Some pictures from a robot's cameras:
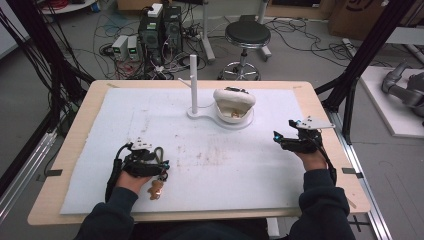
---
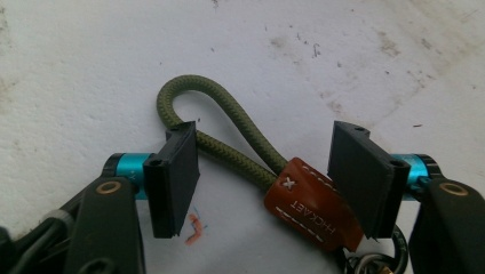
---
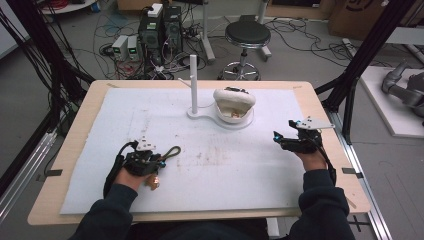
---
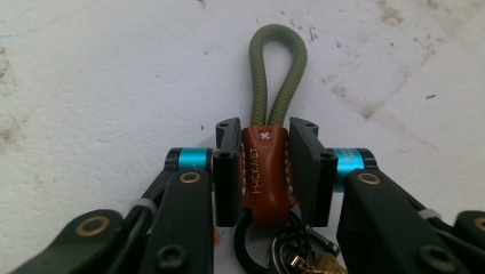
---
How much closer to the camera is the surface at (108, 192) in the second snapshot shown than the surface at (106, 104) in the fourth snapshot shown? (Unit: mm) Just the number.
62
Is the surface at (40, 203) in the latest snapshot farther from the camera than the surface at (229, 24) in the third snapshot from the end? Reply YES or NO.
NO
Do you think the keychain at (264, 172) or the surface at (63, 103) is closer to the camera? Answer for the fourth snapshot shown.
keychain at (264, 172)
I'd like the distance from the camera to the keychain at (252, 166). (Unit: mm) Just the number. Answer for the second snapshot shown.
106
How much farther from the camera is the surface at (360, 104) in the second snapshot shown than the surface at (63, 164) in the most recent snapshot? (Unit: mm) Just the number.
27
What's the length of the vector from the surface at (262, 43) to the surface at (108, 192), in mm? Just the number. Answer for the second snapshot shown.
120
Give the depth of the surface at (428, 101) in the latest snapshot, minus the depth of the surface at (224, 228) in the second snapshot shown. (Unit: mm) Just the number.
28
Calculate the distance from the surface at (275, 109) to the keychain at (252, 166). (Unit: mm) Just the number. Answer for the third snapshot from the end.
38
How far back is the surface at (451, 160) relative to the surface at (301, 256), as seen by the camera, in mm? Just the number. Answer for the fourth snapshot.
31
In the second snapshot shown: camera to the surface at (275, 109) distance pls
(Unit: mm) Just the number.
129
